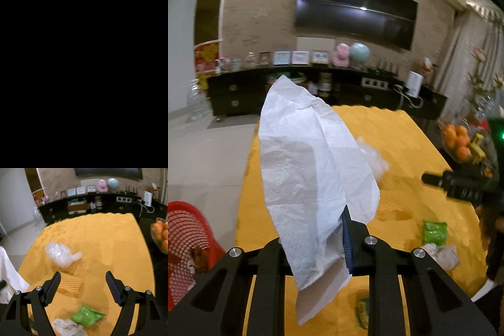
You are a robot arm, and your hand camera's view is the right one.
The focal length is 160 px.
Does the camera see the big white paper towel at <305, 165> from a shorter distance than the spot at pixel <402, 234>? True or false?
true

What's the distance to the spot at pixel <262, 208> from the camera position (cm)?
roughly 23.1 centimetres

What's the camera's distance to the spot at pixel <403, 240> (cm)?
roughly 22.8 centimetres

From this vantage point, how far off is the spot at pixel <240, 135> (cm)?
roughly 98.8 centimetres

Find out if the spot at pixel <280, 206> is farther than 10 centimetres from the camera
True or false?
false

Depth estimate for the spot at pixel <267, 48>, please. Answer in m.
roughly 1.109 metres

